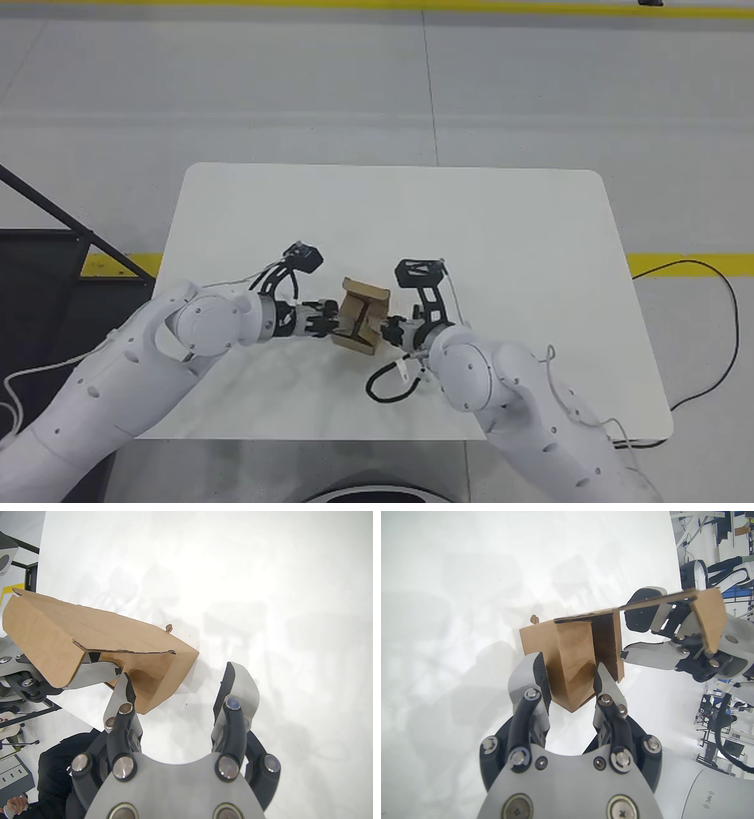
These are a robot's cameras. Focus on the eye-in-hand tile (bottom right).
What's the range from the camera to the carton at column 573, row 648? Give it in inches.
The carton at column 573, row 648 lies at roughly 4.8 inches from the camera.
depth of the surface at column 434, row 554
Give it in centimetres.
The camera sees the surface at column 434, row 554 at a depth of 10.6 centimetres.
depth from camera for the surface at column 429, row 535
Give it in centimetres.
The camera is separated from the surface at column 429, row 535 by 10.1 centimetres.
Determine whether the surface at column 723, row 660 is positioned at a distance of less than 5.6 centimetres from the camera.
Nope
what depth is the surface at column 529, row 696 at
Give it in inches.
The range from the camera to the surface at column 529, row 696 is 3.5 inches.
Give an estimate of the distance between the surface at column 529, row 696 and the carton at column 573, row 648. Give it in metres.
Measured in 3D, the distance from the surface at column 529, row 696 to the carton at column 573, row 648 is 0.055 metres.
